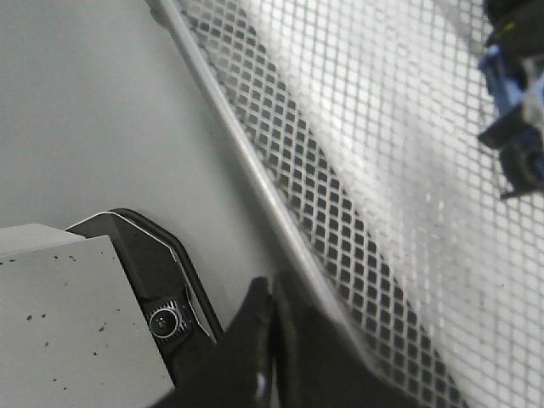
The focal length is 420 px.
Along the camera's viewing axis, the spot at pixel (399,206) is 20.0 cm out.
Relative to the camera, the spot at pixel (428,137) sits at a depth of 20.8 cm.
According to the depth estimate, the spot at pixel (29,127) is 103.8 cm from the camera.
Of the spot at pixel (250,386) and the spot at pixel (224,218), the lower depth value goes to the spot at pixel (250,386).
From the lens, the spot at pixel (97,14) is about 108.0 cm away.
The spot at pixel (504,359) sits 18.4 cm from the camera.
